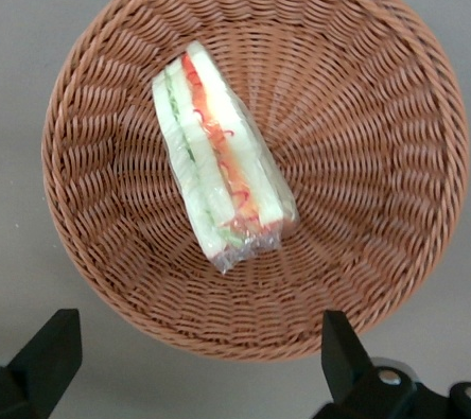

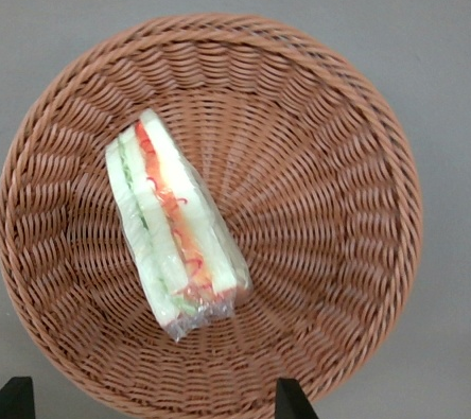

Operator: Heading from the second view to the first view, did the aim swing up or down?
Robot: down
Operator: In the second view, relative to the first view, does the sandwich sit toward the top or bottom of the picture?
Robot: bottom
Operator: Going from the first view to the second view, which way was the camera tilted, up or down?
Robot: up
